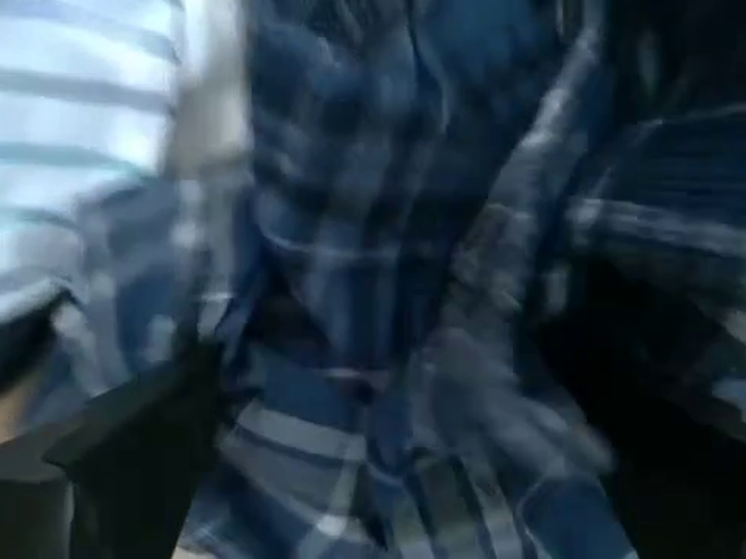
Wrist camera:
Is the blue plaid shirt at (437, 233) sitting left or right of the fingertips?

Right

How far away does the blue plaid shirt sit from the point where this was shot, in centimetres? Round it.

12 centimetres

